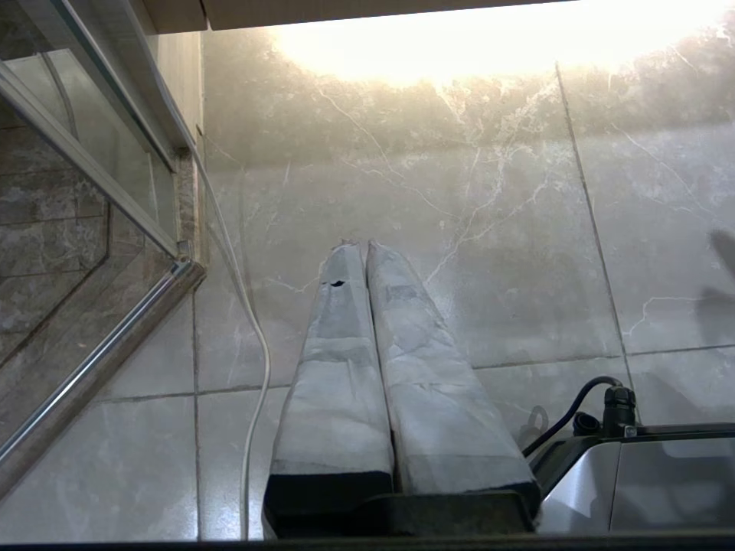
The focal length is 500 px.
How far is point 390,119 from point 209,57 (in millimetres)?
310

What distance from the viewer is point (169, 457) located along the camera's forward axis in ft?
1.92

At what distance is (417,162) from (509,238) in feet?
0.57

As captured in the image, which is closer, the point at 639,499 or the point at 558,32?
the point at 639,499

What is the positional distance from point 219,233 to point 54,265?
223 millimetres

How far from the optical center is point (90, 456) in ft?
1.88

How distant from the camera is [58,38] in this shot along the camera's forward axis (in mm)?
377

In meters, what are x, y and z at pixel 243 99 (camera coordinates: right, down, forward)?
(-0.198, -0.276, 0.763)

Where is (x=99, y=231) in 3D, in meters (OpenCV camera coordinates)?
(-0.374, -0.060, 0.648)

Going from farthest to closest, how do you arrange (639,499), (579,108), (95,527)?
(579,108) → (95,527) → (639,499)

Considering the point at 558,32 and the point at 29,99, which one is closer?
the point at 29,99

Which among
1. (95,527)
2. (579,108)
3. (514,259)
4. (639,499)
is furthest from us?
(579,108)

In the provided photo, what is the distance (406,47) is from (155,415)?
26.39 inches

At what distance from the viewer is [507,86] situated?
802mm

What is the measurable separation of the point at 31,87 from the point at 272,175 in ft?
1.39

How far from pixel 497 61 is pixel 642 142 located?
0.827 feet

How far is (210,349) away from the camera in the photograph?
25.17 inches

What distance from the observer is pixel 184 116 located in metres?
0.62

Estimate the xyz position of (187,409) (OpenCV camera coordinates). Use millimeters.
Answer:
(-234, 172, 607)

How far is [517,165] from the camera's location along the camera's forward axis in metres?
0.77

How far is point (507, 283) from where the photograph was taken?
712mm

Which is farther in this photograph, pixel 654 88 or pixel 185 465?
pixel 654 88

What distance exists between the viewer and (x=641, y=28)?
85.1 centimetres
